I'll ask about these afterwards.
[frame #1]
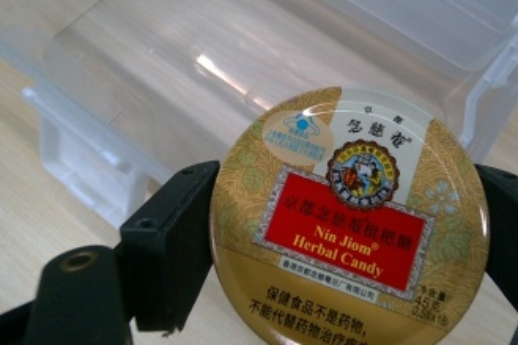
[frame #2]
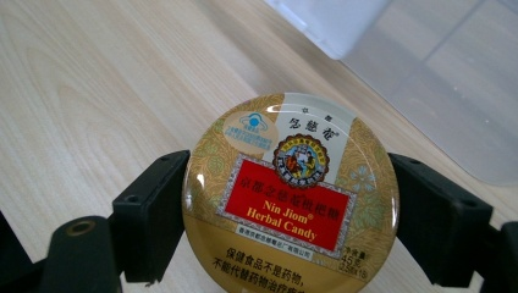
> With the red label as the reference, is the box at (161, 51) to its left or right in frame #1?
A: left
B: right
A: left
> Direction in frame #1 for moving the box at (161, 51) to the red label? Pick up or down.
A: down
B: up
A: down
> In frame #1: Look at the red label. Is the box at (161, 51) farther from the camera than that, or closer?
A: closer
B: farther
B: farther
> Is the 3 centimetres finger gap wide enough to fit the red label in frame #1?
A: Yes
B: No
A: Yes
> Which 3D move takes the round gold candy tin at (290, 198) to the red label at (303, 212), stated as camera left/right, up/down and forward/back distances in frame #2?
0.4 centimetres right, then 0.4 centimetres down, then 0.1 centimetres back.
